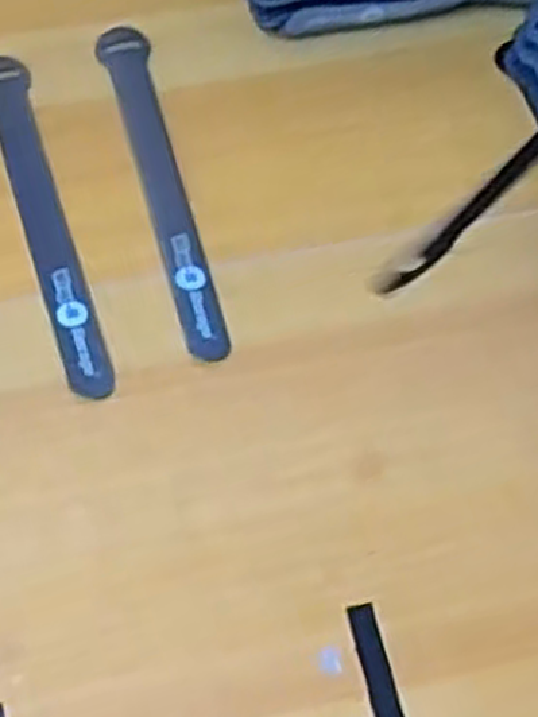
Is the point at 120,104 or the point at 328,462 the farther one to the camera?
the point at 120,104

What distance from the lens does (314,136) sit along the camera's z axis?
56.1 centimetres

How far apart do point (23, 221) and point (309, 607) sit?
0.219 meters

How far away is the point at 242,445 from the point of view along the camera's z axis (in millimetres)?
434

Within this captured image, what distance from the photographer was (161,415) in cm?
44.1

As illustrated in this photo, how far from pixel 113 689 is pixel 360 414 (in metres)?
0.147

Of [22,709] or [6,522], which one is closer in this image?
[22,709]

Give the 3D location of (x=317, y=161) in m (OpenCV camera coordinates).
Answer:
(0.024, -0.100, 0.559)

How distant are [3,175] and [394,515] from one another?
241 millimetres

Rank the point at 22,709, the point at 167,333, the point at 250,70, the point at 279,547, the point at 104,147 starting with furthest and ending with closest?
the point at 250,70 > the point at 104,147 > the point at 167,333 > the point at 279,547 > the point at 22,709

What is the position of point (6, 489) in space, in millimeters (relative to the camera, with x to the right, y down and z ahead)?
(-105, 52, 418)

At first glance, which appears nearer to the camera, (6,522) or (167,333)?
(6,522)

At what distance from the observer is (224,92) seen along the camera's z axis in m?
0.557

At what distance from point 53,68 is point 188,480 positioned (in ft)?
0.780

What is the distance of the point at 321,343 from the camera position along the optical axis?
0.453m

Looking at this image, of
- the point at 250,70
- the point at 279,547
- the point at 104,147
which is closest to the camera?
the point at 279,547

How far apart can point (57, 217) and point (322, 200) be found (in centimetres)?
14.1

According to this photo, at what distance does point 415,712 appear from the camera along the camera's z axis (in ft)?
1.256

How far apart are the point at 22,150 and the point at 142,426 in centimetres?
15.7

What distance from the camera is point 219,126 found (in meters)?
0.553

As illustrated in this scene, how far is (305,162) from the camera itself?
0.557m

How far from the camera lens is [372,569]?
0.406 meters

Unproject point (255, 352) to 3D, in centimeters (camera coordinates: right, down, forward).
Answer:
(-0.6, -0.2, 45.5)
